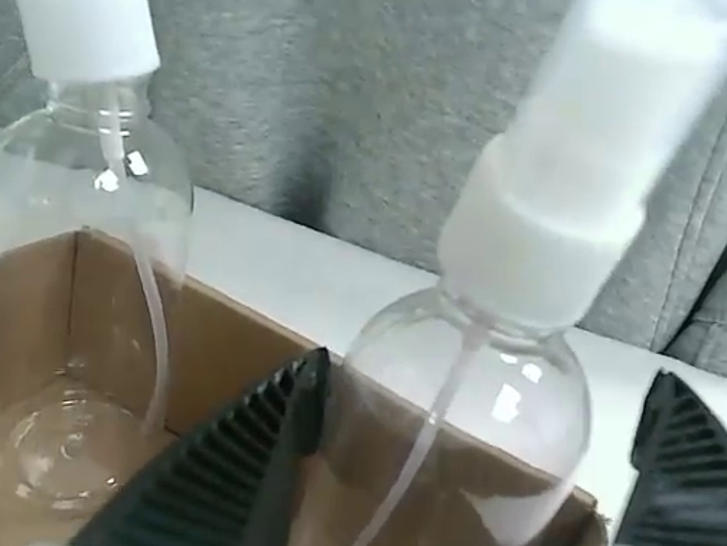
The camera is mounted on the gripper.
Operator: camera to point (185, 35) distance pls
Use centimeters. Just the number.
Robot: 31.4
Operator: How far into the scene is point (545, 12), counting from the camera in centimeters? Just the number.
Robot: 26.0
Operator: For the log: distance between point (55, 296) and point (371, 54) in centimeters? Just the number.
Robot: 17.6
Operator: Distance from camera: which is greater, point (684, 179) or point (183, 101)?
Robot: point (183, 101)
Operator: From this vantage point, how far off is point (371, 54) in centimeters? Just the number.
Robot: 29.3
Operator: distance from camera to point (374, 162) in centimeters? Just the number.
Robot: 32.1
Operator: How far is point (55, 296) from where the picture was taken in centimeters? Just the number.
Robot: 18.2
